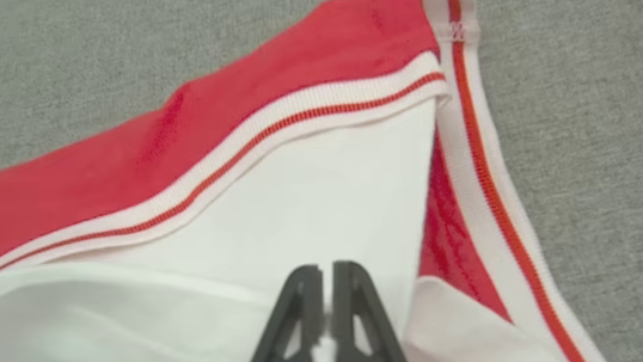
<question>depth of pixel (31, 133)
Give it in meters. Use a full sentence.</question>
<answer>The depth of pixel (31, 133) is 0.223 meters.</answer>
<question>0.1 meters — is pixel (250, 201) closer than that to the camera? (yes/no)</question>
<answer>no</answer>
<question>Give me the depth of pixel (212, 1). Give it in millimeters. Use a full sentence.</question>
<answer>From where the picture was taken, pixel (212, 1) is about 240 millimeters away.</answer>
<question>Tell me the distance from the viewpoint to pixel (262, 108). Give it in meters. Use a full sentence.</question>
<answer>The z-distance from the camera to pixel (262, 108) is 0.161 meters.</answer>
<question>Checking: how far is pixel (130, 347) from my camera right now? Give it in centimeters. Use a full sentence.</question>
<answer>From the lens, pixel (130, 347) is about 12.9 centimeters away.</answer>
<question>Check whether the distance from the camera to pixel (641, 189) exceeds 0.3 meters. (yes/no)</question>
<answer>no</answer>
